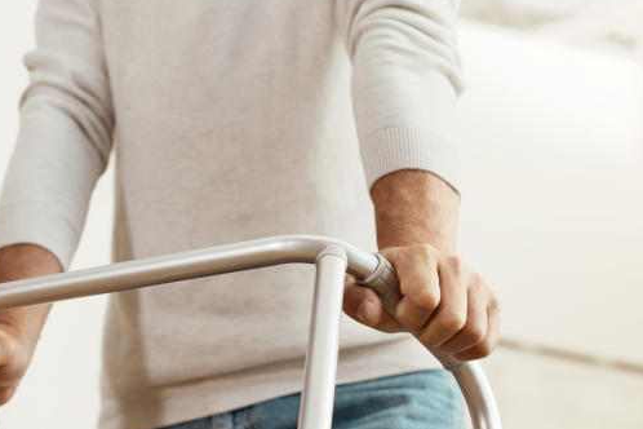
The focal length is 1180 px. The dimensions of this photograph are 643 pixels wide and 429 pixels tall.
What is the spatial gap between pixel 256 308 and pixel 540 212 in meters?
2.34

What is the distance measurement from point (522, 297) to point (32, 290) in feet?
8.13

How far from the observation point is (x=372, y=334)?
91 cm

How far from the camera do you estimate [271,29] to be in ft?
3.44

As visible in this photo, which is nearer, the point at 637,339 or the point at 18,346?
the point at 18,346

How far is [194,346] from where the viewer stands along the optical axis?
0.95m

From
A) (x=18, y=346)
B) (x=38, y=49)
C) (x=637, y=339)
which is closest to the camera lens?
(x=18, y=346)

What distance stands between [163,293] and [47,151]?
0.18 metres

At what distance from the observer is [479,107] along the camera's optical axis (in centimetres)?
330

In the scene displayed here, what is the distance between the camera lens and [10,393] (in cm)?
91

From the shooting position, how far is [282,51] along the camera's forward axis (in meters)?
1.04

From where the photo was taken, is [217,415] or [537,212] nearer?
[217,415]

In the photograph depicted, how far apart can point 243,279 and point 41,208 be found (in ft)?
0.65

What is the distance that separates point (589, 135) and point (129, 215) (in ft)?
8.10

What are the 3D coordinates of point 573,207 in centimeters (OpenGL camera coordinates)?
(67, 2, -322)

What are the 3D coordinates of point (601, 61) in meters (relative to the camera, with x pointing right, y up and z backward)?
(0.80, 0.44, -3.49)

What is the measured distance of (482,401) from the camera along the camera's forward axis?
2.58ft

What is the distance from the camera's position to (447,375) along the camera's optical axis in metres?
0.93

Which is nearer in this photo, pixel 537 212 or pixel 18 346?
pixel 18 346

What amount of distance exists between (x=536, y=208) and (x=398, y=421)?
93.8 inches

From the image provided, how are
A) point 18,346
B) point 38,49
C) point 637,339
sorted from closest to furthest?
point 18,346 → point 38,49 → point 637,339

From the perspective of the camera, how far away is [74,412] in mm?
2498

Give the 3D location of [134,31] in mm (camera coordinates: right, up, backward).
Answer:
(-178, 174, -1121)
